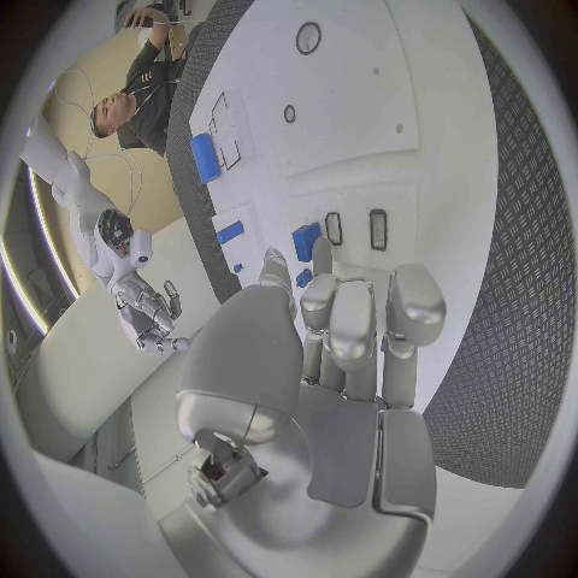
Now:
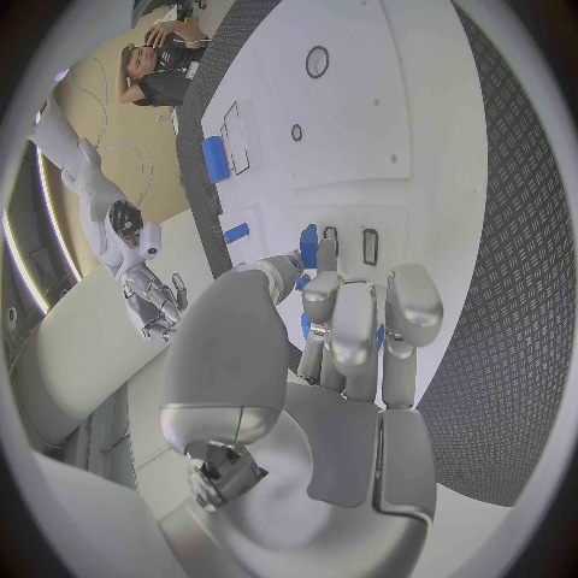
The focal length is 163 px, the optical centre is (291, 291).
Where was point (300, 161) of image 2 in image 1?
[295, 145]
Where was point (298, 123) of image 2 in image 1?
[290, 103]
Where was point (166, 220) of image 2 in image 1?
[161, 230]
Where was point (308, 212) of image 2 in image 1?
[307, 200]
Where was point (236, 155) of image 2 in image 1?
[226, 150]
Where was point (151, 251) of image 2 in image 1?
[141, 259]
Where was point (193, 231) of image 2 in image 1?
[188, 239]
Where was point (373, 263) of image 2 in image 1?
[383, 247]
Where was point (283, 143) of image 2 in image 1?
[275, 128]
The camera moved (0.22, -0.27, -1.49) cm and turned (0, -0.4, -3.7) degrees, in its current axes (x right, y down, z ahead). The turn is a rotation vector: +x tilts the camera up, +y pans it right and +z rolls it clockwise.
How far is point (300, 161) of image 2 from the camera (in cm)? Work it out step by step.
Match in image 1: (295, 145)
Lens distortion: too large to triangulate
Depth by eye ~ 12.7 cm
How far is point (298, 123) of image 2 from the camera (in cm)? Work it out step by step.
Match in image 1: (290, 103)
Lens distortion: too large to triangulate
Depth by eye ~ 11.0 cm
